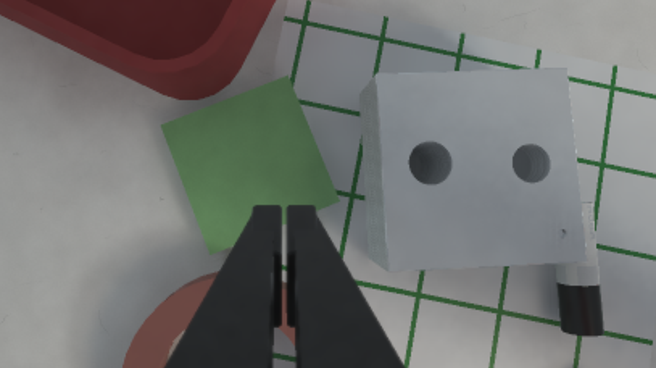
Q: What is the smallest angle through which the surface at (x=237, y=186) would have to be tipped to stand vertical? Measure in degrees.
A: 90°
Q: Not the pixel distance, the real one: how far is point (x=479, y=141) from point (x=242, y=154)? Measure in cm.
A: 12.5cm
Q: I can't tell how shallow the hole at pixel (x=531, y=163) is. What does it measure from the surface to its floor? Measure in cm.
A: 2.1cm
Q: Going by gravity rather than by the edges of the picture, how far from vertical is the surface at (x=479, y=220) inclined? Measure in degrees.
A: 90°
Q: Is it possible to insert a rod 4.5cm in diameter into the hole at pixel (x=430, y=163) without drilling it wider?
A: no
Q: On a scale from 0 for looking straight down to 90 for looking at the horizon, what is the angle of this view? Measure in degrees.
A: 6°
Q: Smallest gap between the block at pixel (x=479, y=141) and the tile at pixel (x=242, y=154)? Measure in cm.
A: 1.6cm
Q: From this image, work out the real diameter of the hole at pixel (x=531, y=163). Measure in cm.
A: 1.9cm
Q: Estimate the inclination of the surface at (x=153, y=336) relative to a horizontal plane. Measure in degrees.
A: 0°
